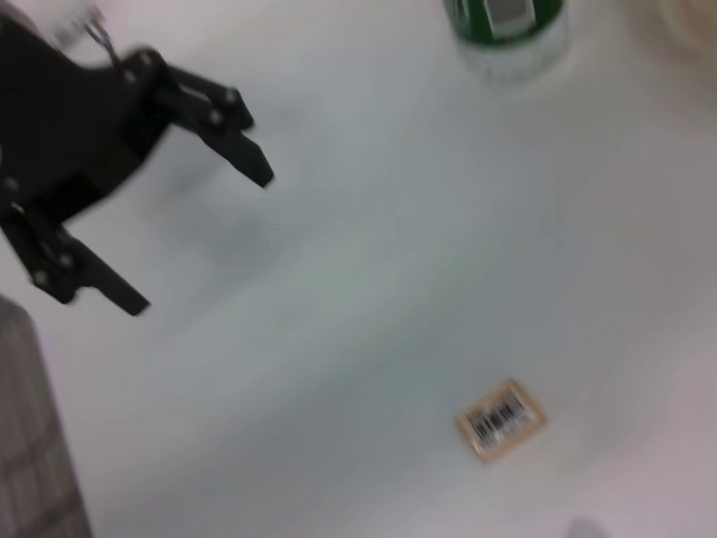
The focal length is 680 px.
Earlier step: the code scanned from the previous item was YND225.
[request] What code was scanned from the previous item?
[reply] YND225
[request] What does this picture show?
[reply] A black two-fingered gripper is over a pale surface with a small tan-edged item bearing a barcode, a partly visible green object at the top and grey fabric at the left.
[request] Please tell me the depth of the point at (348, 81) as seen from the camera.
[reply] 41.3 centimeters
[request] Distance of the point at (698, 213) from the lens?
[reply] 30.4 centimeters
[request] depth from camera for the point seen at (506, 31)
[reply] 32.4 centimeters
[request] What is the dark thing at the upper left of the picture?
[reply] A black robot gripper
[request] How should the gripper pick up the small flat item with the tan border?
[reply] Gently, by its opposite edges
